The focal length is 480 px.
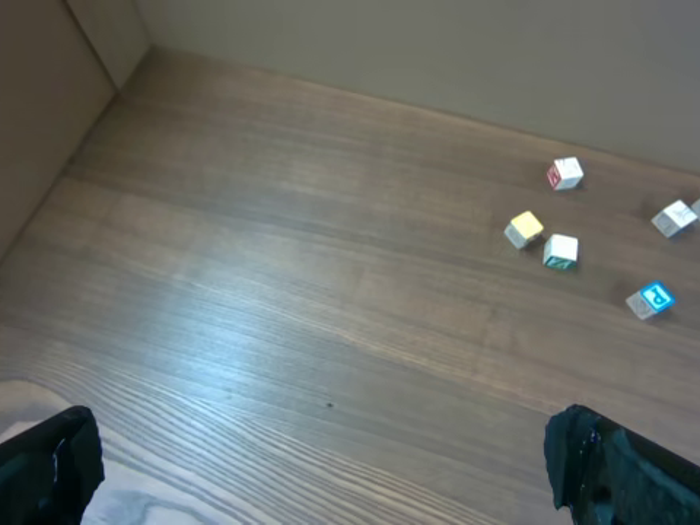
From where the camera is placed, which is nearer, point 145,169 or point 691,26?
point 691,26

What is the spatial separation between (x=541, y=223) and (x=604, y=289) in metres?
0.112

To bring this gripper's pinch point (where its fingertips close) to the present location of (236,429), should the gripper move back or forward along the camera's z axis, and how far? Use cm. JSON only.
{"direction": "forward", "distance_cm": 43.3}

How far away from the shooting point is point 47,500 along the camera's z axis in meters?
0.079

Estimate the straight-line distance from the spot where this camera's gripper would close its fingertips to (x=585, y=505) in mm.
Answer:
50

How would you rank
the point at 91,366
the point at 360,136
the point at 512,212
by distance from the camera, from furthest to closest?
the point at 360,136
the point at 512,212
the point at 91,366

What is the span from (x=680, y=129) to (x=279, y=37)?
1.810ft

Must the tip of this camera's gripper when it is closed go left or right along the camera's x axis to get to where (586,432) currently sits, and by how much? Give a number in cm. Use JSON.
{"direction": "right", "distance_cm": 4.8}

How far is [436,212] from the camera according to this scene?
0.645 m

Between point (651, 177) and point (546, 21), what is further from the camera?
point (651, 177)

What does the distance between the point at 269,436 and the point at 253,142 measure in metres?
0.417

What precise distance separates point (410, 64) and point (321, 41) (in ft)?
0.430

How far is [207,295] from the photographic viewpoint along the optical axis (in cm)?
59.7

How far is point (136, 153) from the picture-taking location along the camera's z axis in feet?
2.282

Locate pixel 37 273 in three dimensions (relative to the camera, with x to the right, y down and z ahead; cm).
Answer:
(-41.9, 1.5, 61.3)

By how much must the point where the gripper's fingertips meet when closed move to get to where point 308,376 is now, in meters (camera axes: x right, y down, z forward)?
(-0.044, 0.100, 0.457)

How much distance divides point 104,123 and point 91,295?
0.963 feet

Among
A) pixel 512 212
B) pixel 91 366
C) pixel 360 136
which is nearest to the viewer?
pixel 91 366

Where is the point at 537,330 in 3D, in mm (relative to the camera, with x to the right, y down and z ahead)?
(224, 81, 574)

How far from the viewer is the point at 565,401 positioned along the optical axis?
1.767 feet

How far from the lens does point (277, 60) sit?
0.730 meters

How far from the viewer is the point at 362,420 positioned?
1.744 ft

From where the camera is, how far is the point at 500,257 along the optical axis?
615 mm

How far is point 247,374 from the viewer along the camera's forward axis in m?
0.554

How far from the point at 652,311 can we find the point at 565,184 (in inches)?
7.57

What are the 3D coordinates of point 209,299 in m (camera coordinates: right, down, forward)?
(-0.179, 0.047, 0.595)
